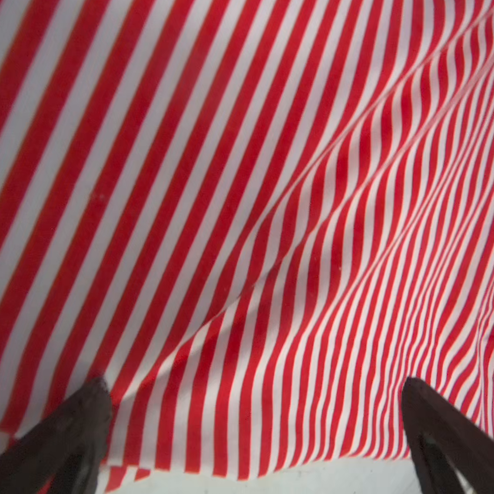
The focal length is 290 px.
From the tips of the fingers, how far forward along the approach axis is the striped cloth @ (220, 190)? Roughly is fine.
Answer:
About 0.03 m.
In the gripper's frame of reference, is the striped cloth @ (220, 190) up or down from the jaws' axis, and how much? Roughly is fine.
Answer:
Up by 0.06 m.
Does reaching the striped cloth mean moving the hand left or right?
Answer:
left
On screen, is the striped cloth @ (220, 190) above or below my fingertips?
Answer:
Above.
